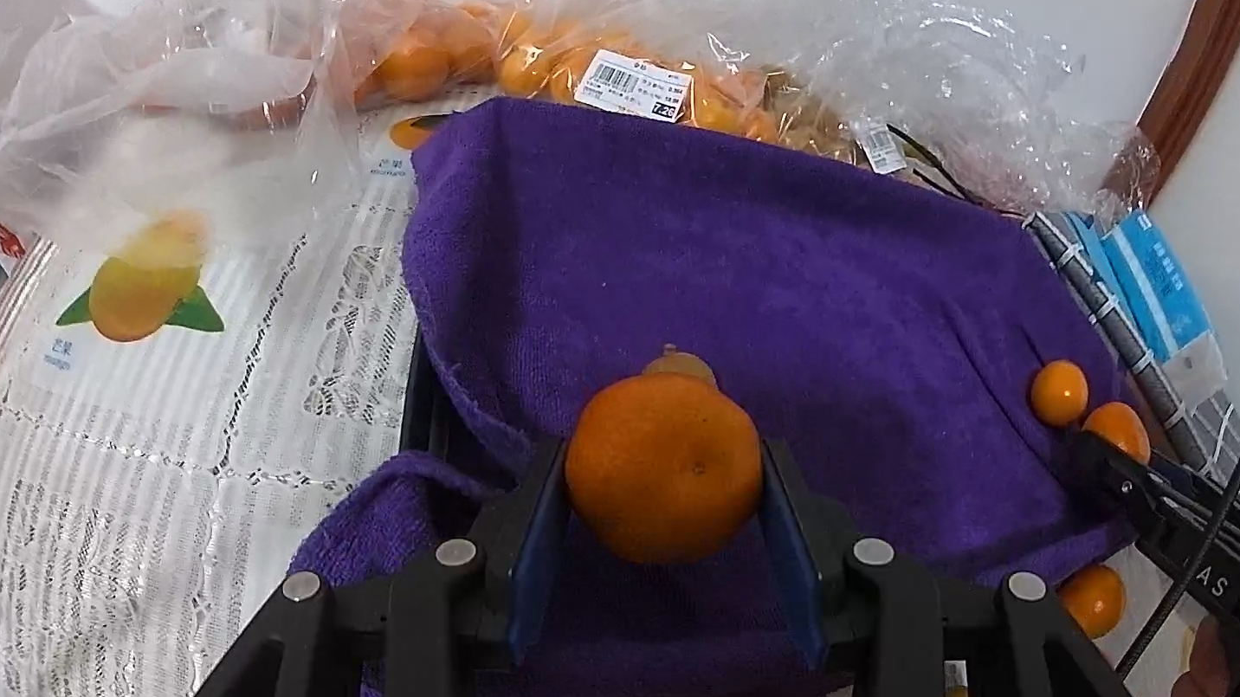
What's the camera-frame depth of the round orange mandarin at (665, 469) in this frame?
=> 9.9 cm
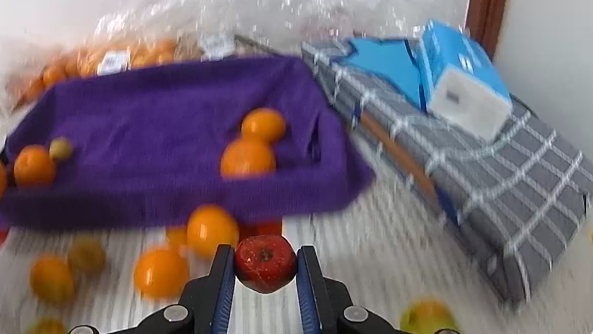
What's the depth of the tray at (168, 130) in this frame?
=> 29.7 cm
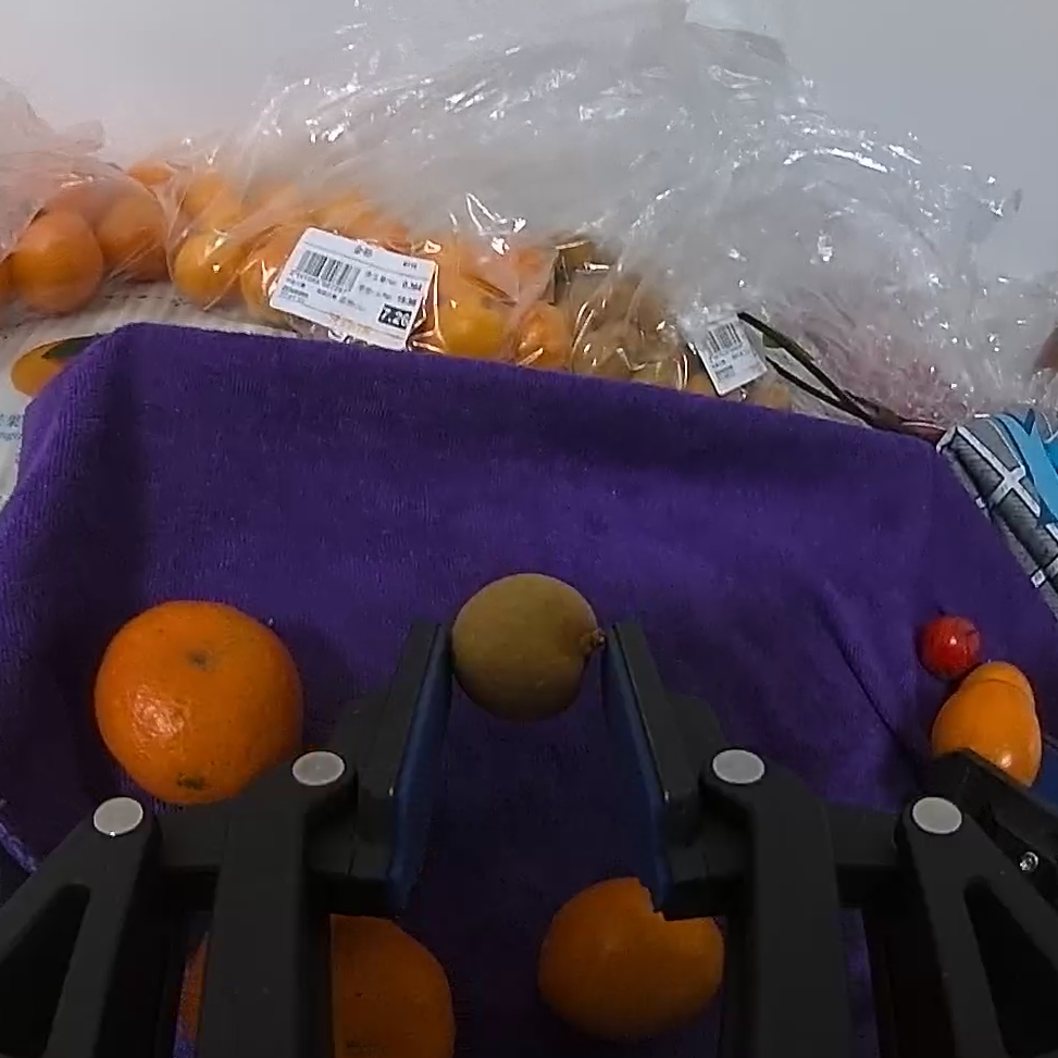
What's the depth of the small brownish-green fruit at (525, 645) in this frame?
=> 11.1 cm
